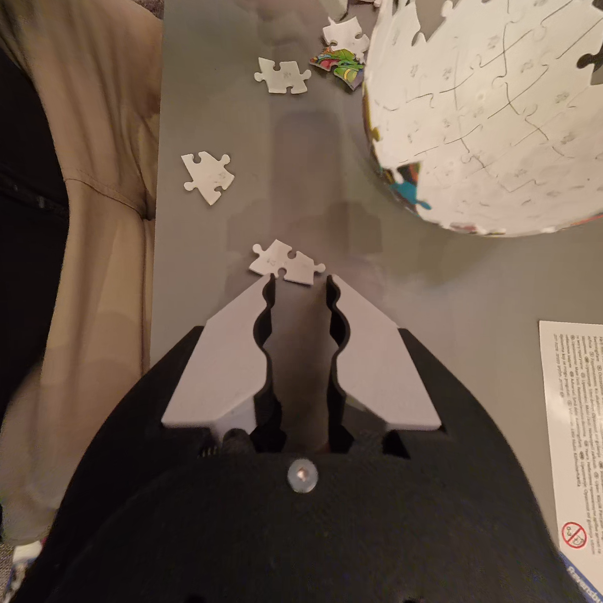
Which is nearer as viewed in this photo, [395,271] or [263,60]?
[395,271]

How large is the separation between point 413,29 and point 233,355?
16.3 centimetres

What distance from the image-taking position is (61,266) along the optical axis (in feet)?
0.536

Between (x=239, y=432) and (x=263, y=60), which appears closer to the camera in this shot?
(x=239, y=432)

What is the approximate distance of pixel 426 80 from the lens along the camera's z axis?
0.131m

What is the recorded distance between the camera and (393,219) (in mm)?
164

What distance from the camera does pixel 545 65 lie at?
4.70 inches

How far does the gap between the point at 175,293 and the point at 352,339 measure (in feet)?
0.394

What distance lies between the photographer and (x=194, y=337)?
8.9 centimetres

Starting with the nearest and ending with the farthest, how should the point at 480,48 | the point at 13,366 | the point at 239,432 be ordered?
the point at 239,432 < the point at 480,48 < the point at 13,366

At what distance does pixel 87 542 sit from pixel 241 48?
10.62 inches

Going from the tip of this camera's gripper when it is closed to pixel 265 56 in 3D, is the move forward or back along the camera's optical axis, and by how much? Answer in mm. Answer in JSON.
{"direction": "forward", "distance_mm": 33}

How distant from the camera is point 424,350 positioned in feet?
0.278

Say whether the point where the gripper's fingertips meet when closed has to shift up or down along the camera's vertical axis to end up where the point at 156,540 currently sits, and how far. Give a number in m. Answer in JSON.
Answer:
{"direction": "down", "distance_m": 0.054}

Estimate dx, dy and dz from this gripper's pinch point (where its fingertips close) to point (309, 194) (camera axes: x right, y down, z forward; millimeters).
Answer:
(5, -56, 15)

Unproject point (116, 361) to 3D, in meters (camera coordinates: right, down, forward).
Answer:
(-0.121, 0.039, 0.165)

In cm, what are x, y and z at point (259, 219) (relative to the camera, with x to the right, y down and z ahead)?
(-2.7, -5.4, 16.5)

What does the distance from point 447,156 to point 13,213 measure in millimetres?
244

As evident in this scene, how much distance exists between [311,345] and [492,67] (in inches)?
6.84

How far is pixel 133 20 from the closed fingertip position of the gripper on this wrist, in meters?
0.262

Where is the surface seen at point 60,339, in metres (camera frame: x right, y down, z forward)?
(-0.147, 0.023, 0.154)

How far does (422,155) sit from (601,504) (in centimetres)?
21.0

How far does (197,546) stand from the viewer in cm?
4.1

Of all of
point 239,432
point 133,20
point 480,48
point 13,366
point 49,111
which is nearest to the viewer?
point 239,432

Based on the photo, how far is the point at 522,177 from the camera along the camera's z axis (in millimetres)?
122

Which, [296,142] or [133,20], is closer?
[296,142]

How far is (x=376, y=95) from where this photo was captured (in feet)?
0.416
